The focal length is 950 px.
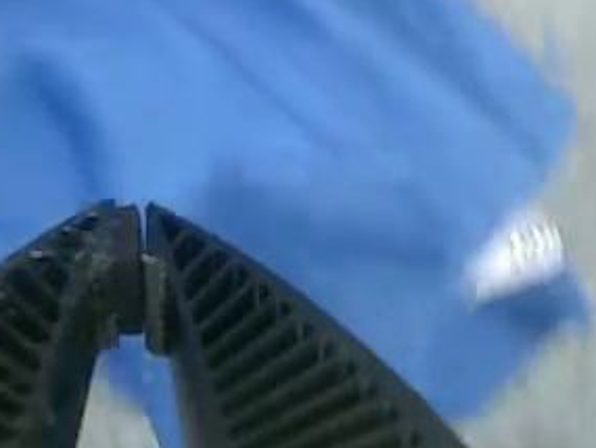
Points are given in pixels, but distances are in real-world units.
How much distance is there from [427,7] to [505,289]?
5.9 centimetres

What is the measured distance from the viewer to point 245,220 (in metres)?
0.170

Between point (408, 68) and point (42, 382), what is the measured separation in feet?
0.336

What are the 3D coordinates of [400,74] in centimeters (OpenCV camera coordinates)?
(1.9, -2.8, 17.6)

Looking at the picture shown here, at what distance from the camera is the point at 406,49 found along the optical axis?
6.98 inches

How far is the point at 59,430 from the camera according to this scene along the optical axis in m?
0.102

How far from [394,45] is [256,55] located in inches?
1.08

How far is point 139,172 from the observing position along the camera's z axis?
162 mm

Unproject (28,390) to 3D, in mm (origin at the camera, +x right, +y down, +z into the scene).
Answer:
(-28, 17, 98)

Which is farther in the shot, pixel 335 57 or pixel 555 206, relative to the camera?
pixel 555 206

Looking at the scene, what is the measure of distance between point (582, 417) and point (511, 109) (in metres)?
0.079

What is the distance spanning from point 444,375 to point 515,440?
1.23 inches

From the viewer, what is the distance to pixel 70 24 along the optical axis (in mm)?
155

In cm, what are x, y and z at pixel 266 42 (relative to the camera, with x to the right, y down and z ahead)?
(-0.5, -3.2, 16.6)

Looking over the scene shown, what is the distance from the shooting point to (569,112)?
0.650 ft

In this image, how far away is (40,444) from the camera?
0.094 metres

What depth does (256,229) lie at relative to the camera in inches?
6.73

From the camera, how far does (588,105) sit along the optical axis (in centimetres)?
19.9

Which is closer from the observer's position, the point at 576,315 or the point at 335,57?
the point at 335,57

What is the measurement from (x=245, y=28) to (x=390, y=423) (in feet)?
0.288
